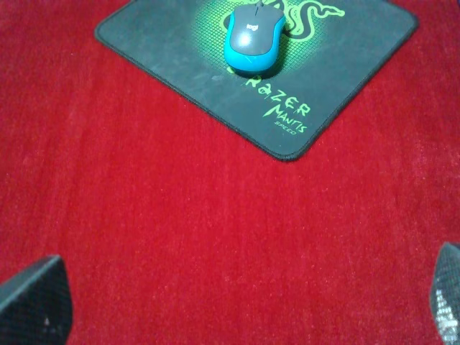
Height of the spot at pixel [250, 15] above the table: 1.5 inches.
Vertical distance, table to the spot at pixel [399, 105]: 0.0 inches.
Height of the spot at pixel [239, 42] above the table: 1.3 inches.
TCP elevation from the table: 8.6 inches.
